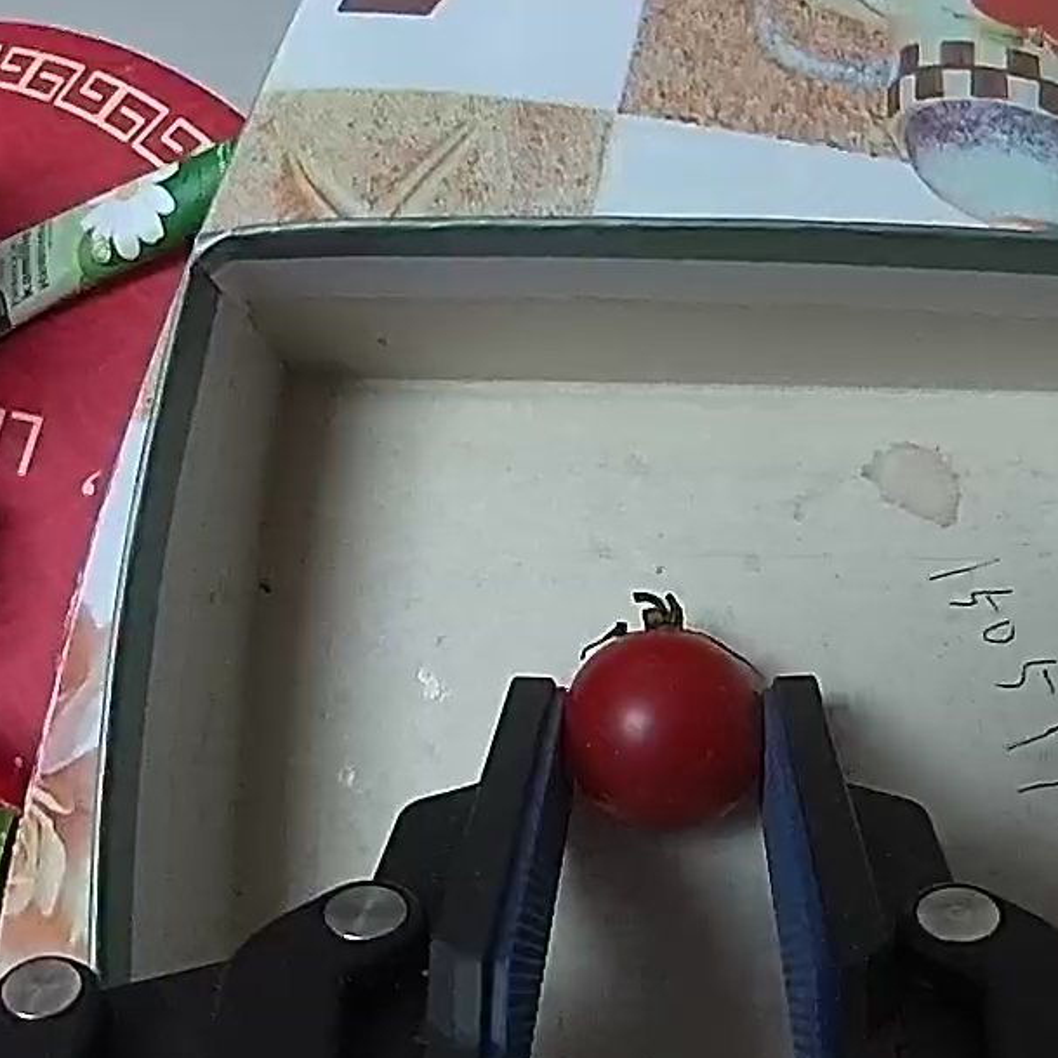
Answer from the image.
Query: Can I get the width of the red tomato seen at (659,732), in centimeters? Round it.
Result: 2
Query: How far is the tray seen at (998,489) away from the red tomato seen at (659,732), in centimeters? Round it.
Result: 6
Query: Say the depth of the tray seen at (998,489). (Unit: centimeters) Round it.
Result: 14
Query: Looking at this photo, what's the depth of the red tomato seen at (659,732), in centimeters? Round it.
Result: 11
